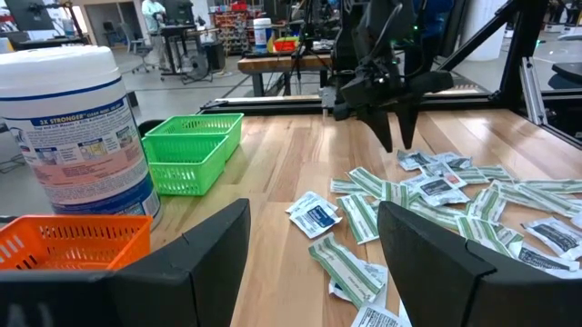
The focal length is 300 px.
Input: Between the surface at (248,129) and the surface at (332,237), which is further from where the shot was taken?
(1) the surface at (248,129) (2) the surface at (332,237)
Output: 1
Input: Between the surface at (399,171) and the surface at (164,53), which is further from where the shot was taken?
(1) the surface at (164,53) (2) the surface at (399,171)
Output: 1
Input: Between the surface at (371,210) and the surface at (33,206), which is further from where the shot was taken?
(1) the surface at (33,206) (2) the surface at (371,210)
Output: 1
